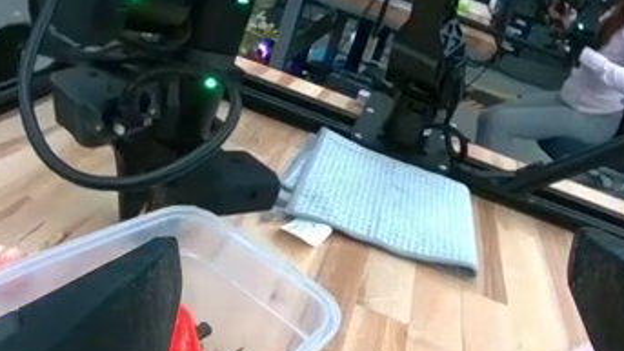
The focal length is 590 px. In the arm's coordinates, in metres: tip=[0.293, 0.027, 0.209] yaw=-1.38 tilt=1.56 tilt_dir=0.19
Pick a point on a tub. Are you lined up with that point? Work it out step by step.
Tub: pixel (250, 286)
Going straight down, the gripper lands: below the image
Error right in the image ≈ -0.006 m
Error up in the image ≈ 0.190 m
Image right, in the arm's axes = (cos(yaw), sin(yaw)) = (cos(-1.38), sin(-1.38)) = (0.190, -0.982)
Image up, in the arm's axes = (-sin(yaw), cos(yaw)) = (0.982, 0.190)
Move = error right × image right + error up × image up = -0.006 × (0.190, -0.982) + 0.190 × (0.982, 0.190) = (0.185, 0.042) m
Goal = tip + move = (0.293, 0.027) + (0.185, 0.042) = (0.478, 0.069) m
Distance to move = √(0.185² + 0.042²) = 0.190 m
Lined up (within 0.02 m)? 0.190 ≥ 0.02, so no
